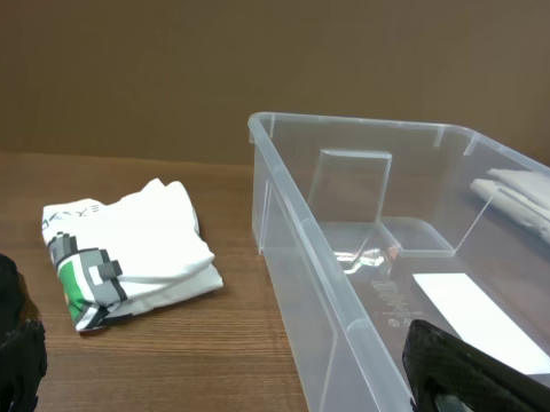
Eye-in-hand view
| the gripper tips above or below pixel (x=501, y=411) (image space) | Above. |
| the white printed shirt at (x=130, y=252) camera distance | 13.3 inches. |
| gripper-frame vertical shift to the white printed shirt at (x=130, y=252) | Down by 4.5 inches. |
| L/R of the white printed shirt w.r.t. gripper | Left. |
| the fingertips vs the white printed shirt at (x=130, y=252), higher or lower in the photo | Lower. |
